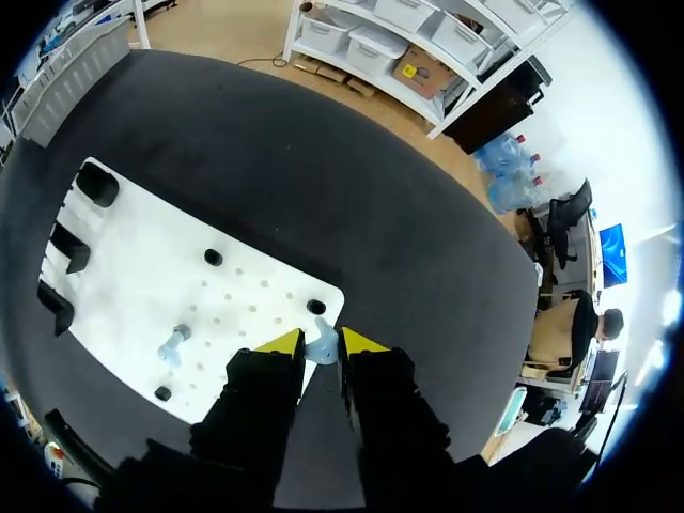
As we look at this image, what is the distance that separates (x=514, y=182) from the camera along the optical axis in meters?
1.15

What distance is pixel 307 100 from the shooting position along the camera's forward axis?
19.8cm

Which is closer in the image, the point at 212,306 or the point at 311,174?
the point at 212,306

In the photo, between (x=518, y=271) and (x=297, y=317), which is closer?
(x=297, y=317)

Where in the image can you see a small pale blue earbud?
[322,340]

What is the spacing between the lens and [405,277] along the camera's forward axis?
190 mm

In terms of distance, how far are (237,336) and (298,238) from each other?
0.09 metres

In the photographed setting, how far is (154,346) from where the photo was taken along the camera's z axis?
120 mm

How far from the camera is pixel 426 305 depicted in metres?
0.19

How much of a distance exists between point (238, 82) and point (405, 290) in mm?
272

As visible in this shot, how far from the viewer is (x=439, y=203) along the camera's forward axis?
0.714ft

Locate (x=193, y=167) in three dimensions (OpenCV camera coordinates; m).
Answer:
(-0.112, -0.069, 0.156)

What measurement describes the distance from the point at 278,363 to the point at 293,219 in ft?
0.38

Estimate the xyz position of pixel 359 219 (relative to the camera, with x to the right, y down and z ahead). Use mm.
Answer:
(26, -25, 186)

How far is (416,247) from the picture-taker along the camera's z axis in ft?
0.65

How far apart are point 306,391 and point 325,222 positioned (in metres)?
0.14

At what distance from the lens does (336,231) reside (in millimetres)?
179

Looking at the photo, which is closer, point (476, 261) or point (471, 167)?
point (476, 261)
